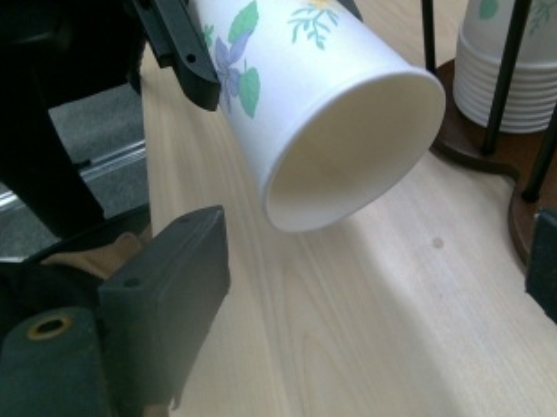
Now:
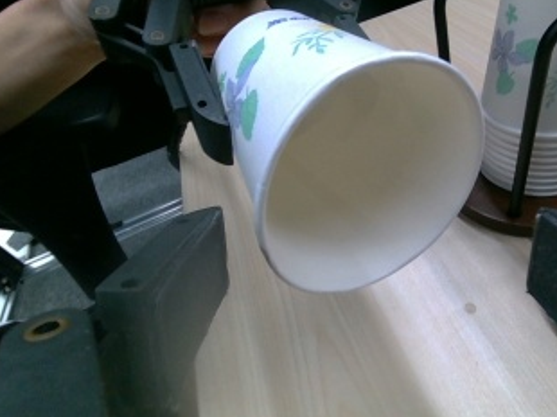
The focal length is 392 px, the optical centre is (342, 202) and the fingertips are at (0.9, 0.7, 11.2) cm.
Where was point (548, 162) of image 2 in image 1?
[526, 96]
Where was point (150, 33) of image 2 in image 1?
out of view
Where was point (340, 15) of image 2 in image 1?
out of view
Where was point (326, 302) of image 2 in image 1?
[294, 238]
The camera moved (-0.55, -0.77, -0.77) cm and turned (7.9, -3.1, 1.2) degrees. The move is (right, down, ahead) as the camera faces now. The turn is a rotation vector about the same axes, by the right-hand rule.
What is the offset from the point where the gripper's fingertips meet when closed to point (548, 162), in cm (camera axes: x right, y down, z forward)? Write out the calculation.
Same point in image 1: (526, 96)
Lens distortion: small
Without the rotation = (526, 96) rotated by (-7.9, 3.1, -1.2) degrees = (545, 146)
Parallax in y = 146 - 162 = -16 px
Pixels from centre = 146 - 202 = -56 px
Depth = (focal length · move down - pixels from centre · move ahead) / parallax = (392 · (-0.77) - (-56) · (-0.77)) / (-16) = (-301.84 - 43.12) / (-16) = -344.96 / (-16) = 21.6 cm
Right of the camera = (x - centre x) · depth / focal length = (548 - 342) · 21.6 / 392 = 11.4 cm
Down from the camera = (y - centre y) · depth / focal length = (162 - 202) · 21.6 / 392 = -2.2 cm
From the fingertips = (right, down, depth) - fingertips = (11.4, -2.2, 21.6) - (0.9, 0.7, 11.2) = (10.5, -2.9, 10.4) cm
Between the fingers? no
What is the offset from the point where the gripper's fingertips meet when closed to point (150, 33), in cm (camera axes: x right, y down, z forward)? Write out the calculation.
Same point in image 1: out of view, so can't triangulate
Depth by eye ≈ 13.6 cm
Right of the camera = (x - centre x) · depth / focal length = (150 - 342) · 13.6 / 392 = -6.7 cm
Down from the camera = (y - centre y) · depth / focal length = (33 - 202) · 13.6 / 392 = -5.9 cm
From the fingertips = (right, down, depth) - fingertips = (-6.7, -5.9, 13.6) - (0.9, 0.7, 11.2) = (-7.6, -6.6, 2.4) cm
Between the fingers? no
